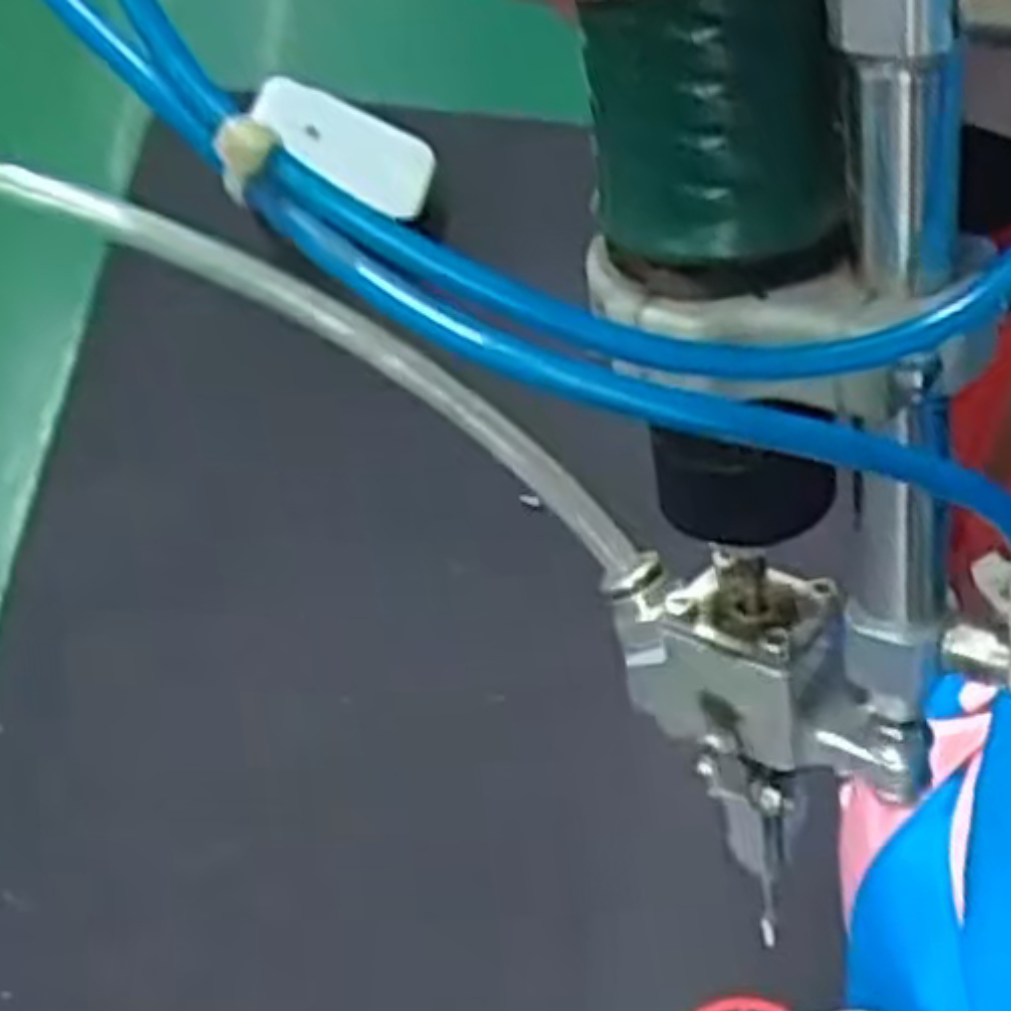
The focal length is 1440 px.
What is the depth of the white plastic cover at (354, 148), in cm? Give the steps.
Opposite edges: (252, 102), (430, 191)
Physical size ≈ 7.7 cm
Apparent size = √((430 - 252)² + (191 - 102)²) = 199 px
Depth = focal length × physical size / apparent size = 1440 × 7.7 / 199 = 55.7 cm
